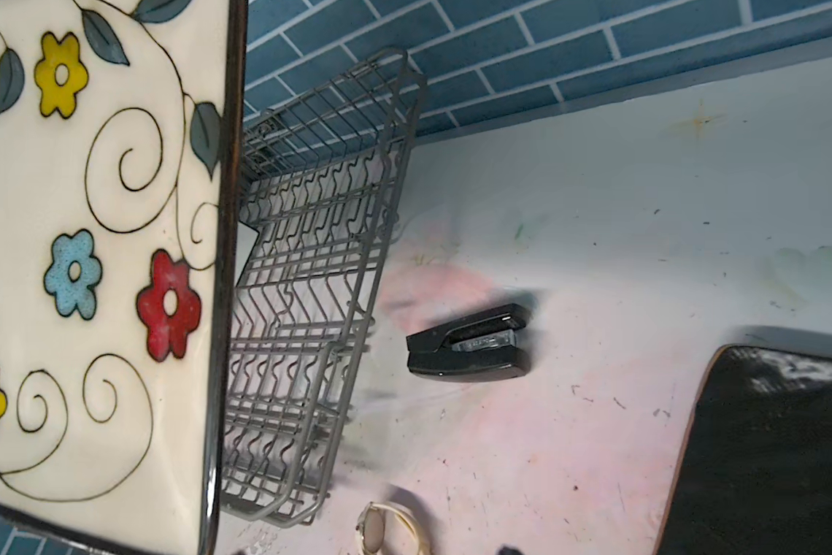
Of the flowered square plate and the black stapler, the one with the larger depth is the black stapler.
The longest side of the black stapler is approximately 89 millimeters.
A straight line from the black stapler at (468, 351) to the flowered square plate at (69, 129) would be 296 millimeters long.
